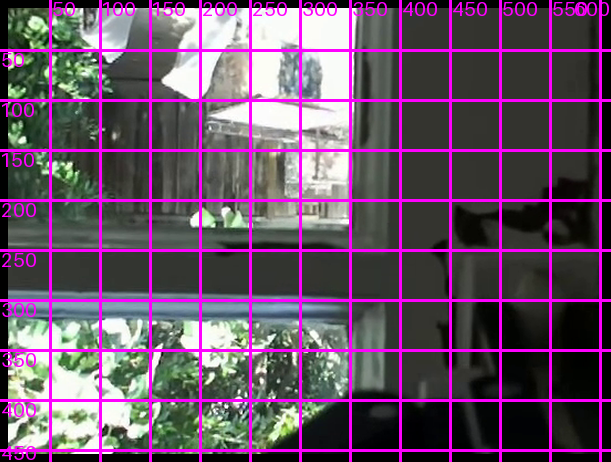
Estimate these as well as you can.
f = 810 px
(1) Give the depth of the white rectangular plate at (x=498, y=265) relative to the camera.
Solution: 0.176 meters
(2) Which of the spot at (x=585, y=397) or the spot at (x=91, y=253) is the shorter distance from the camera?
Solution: the spot at (x=585, y=397)
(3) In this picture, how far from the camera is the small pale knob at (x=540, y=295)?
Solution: 0.165 meters
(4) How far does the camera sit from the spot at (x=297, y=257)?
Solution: 0.188 meters
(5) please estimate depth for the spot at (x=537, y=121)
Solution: 0.189 meters
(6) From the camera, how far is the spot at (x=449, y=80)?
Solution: 0.189 meters
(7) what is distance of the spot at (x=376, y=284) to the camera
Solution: 0.187 meters
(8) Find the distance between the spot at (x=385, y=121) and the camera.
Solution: 0.191 meters
